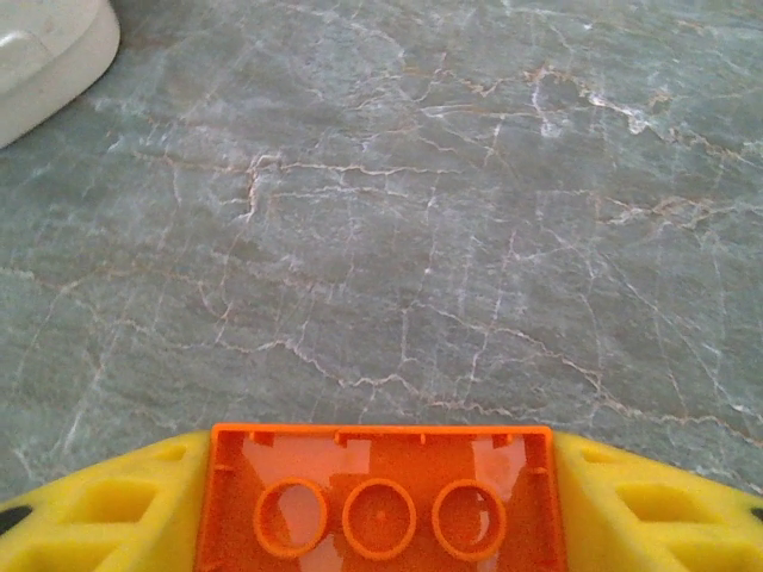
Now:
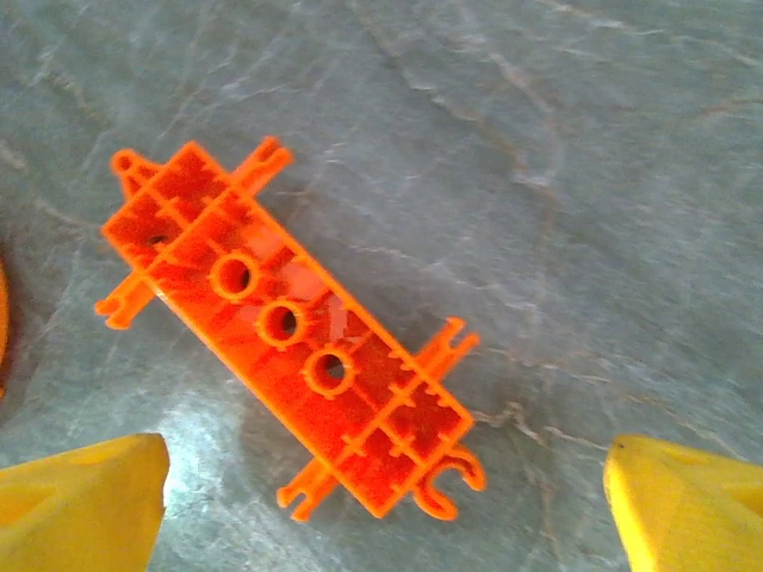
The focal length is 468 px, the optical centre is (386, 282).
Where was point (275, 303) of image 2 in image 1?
moved
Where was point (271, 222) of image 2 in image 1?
moved
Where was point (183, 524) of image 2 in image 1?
out of view
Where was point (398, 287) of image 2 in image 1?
out of view
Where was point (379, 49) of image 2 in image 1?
out of view
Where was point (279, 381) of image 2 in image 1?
out of view
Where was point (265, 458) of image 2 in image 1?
out of view
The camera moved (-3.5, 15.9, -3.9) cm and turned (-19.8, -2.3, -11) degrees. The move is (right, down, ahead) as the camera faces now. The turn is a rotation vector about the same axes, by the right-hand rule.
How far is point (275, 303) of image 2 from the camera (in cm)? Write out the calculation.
In image 1: it moved, so can't triangulate
Estimated depth ≈ 11.0 cm
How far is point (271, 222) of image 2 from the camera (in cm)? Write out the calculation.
In image 1: it moved, so can't triangulate
Estimated depth ≈ 11.2 cm
